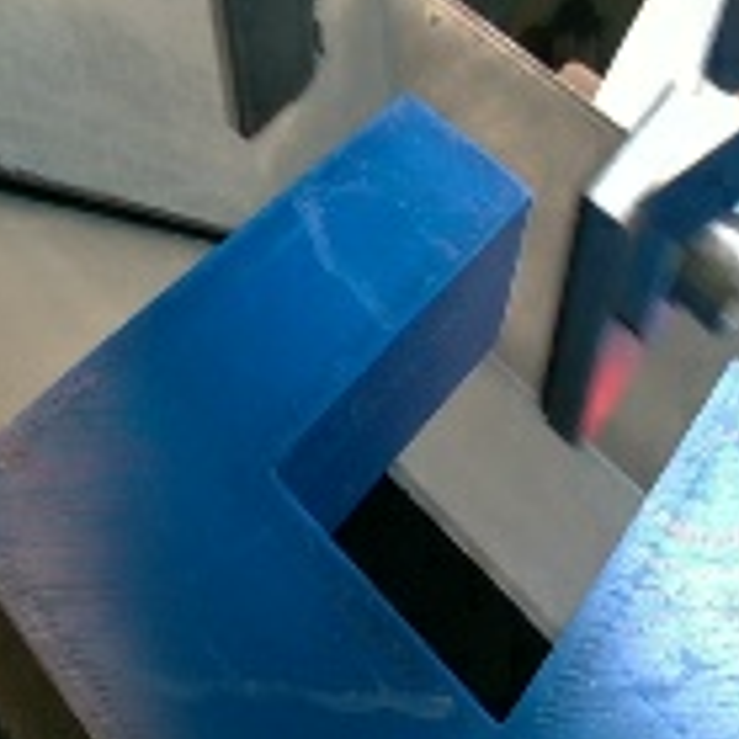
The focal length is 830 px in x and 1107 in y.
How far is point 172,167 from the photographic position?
36.6cm

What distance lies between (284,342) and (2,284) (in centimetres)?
10.6

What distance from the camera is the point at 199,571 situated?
0.15 meters

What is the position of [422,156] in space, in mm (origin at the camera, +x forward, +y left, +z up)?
(221, -14, 42)

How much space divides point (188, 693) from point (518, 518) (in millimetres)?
233

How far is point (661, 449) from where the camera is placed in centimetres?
53.4

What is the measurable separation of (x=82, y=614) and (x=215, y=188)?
26.4 centimetres

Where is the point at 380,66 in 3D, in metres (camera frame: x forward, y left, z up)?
(0.604, -0.008, 0.164)

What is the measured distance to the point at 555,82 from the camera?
594 millimetres

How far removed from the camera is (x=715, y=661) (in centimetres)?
15.1

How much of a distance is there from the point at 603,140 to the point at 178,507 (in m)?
0.48

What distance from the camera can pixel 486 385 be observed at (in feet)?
1.65

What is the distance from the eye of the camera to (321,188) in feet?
0.69

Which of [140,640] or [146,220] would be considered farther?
[146,220]

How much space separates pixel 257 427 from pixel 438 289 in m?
0.05

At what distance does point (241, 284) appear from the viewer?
190 millimetres

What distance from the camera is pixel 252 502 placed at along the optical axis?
161mm

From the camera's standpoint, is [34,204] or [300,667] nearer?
[300,667]

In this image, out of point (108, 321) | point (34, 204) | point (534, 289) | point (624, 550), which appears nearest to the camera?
point (624, 550)

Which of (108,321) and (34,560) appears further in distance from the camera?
(108,321)

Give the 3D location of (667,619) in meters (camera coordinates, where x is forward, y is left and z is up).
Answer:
(0.155, -0.056, -0.035)

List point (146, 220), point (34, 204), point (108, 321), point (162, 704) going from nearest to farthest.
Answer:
point (162, 704) → point (108, 321) → point (34, 204) → point (146, 220)

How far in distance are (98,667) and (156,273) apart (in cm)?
19.2
